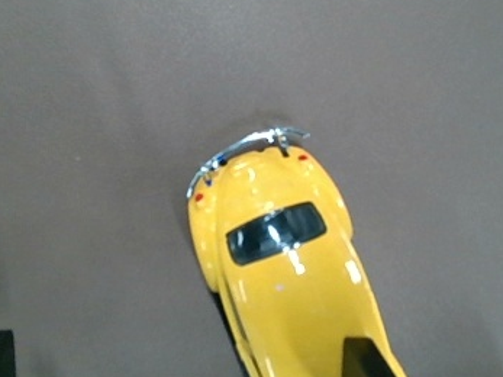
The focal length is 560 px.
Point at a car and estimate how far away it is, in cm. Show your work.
Location: (270, 226)
Edge pixels: (229, 334), (369, 282)
Size in the image = sqrt((369 - 229)^2 + (334 - 282)^2) = 149 px
Real size ≈ 4.2 cm
Depth = focal length * real size / size in the image = 560 * 4.2 / 149 = 15.8 cm
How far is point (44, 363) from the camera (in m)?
0.18
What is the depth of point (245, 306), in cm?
15.3
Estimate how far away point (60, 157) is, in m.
0.18
